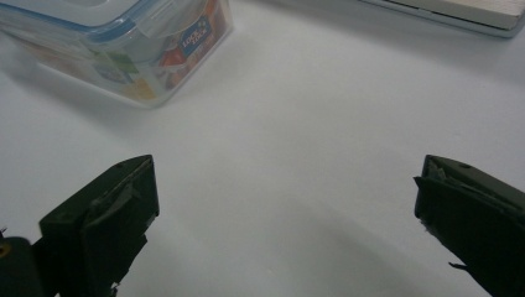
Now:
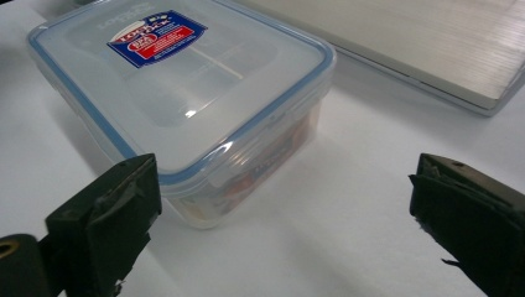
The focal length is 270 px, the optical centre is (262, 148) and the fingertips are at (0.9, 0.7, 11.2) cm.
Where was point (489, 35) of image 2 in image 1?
out of view
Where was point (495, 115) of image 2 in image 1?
[517, 35]
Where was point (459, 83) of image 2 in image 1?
[466, 3]
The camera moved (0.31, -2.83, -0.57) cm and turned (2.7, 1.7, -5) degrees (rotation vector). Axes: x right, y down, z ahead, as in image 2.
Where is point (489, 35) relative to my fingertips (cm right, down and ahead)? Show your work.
Same point in image 1: out of view, so can't triangulate
Estimated depth ≈ 23.1 cm
Right of the camera ≈ 19.7 cm
Down from the camera ≈ -9.8 cm
From the fingertips = (right, down, depth) − fingertips = (19.7, -9.8, 23.1) − (0.9, 0.7, 11.2) = (18.8, -10.5, 11.9) cm
Would closing now pinch that exact spot? no
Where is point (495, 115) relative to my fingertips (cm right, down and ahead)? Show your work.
Same point in image 1: (517, 35)
Lens distortion: small
With the camera's turn undone = (517, 35) rotated by (-2.7, -1.7, 5) degrees = (506, 74)
Disparity in y = 74 − 115 = -41 px
Pixels from centre = 74 − 148 = -74 px
Depth = (focal length × move down − pixels from centre × move ahead) / disparity = (270 × (-2.83) − (-74) × (-0.57)) / (-41) = (-764.1 − 42.18) / (-41) = -806.28 / (-41) = 19.7 cm
Right of the camera ≈ 17.2 cm
Down from the camera ≈ -2.4 cm
From the fingertips = (right, down, depth) − fingertips = (17.2, -2.4, 19.7) − (0.9, 0.7, 11.2) = (16.3, -3.1, 8.5) cm
Would closing now pinch that exact spot? no
